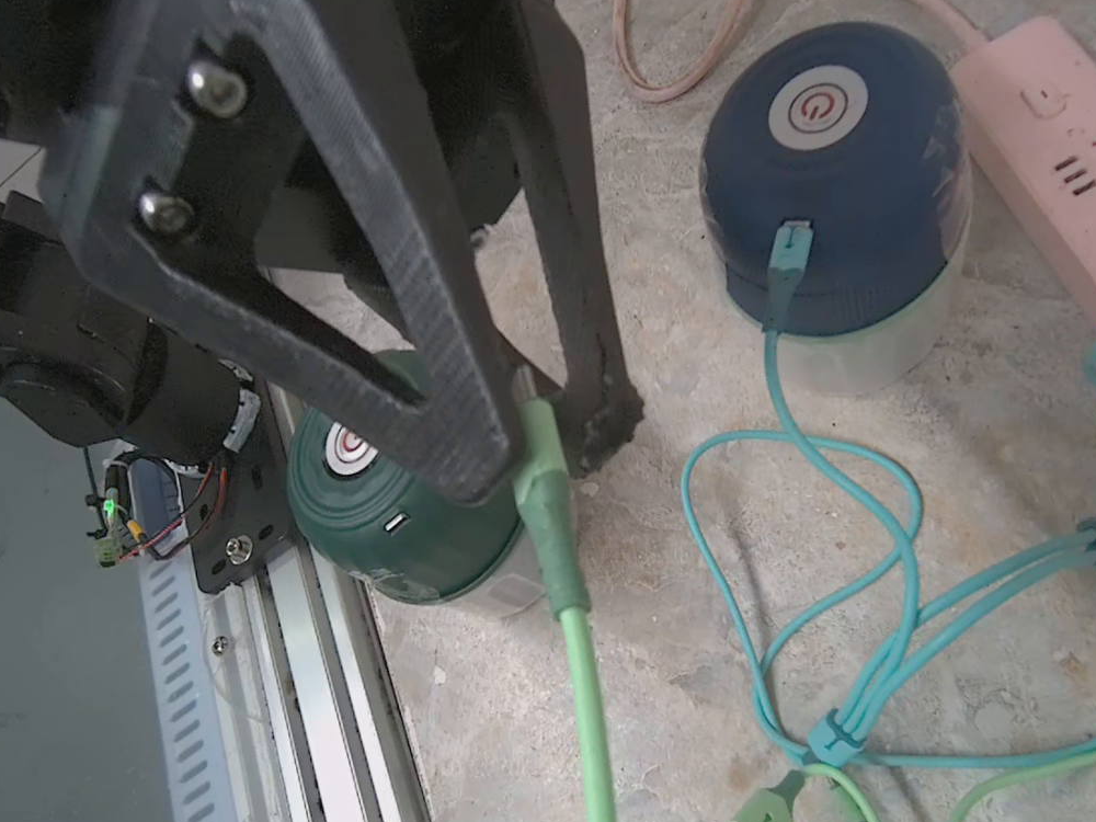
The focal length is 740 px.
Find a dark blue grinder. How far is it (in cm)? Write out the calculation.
Location: (831, 169)
Opposite edges: (708, 230), (971, 188)
Size in pixels = √((971 - 708)² + (230 - 188)²) = 266 px
Physical size ≈ 8.4 cm
Depth = focal length × physical size / size in pixels = 740 × 8.4 / 266 = 23.4 cm
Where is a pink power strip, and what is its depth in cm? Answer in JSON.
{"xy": [1066, 136], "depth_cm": 28.8}
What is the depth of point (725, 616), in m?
0.31
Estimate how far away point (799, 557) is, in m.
0.31
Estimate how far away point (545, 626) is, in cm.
34.3
